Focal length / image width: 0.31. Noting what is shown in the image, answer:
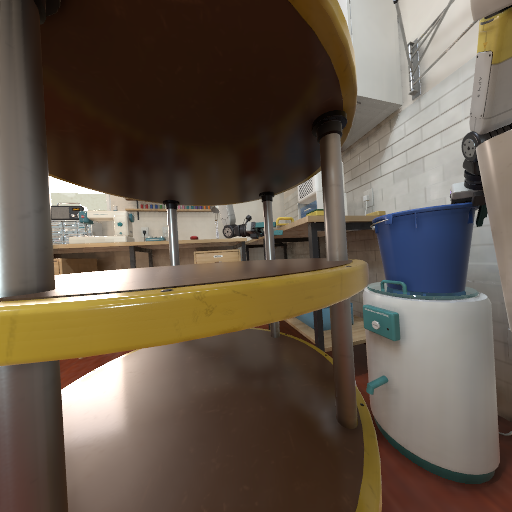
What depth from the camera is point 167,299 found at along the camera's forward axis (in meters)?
0.08

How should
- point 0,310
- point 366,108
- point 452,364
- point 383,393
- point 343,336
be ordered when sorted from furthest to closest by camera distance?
point 366,108 > point 383,393 > point 452,364 > point 343,336 > point 0,310

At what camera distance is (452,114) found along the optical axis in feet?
2.63

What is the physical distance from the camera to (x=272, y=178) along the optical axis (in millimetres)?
445

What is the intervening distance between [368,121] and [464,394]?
133.5 cm

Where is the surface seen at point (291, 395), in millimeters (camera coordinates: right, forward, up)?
(61, 317, -241)

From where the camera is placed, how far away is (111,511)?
182mm

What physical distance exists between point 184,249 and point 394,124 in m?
2.06

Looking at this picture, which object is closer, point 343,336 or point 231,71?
point 231,71

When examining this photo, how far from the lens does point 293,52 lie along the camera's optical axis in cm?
17.0

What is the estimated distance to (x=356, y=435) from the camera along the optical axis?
24.2 centimetres

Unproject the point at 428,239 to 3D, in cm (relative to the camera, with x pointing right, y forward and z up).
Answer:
(52.6, 56.0, 5.0)

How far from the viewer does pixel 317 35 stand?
0.16 meters

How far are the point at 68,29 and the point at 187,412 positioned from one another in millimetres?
455

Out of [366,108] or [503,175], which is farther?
[366,108]

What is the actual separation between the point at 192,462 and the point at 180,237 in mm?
2116

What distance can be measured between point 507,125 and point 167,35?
686mm

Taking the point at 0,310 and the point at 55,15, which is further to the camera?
the point at 55,15

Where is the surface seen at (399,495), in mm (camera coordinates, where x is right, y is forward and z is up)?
(397, 509, -663)

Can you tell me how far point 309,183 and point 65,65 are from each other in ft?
3.47

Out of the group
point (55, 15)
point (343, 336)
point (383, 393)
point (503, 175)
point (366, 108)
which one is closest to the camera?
point (55, 15)

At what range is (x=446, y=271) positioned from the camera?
55.5 centimetres

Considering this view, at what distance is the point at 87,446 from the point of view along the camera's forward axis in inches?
9.79
